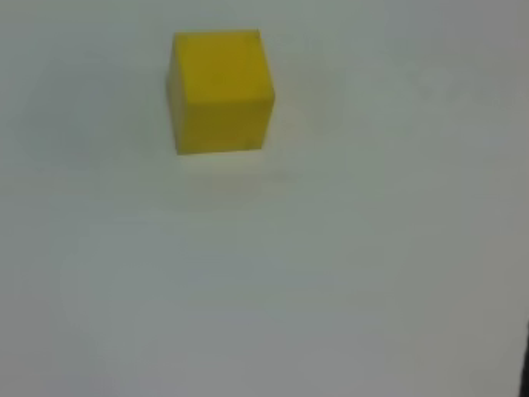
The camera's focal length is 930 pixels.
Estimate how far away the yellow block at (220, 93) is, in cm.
40.0
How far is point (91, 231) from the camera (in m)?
0.373
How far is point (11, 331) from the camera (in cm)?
34.8
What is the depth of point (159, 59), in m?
0.428
